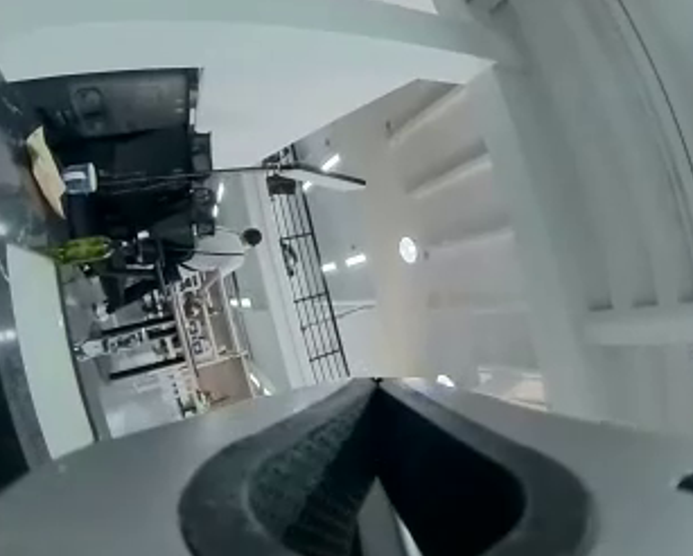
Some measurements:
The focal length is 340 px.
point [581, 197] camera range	5.0 feet
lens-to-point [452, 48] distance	4.2 feet
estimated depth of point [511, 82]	4.9 feet
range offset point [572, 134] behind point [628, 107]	1.0 feet
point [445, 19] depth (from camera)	4.3 feet
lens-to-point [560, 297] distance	5.0 feet
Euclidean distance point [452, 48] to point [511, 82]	1.5 feet
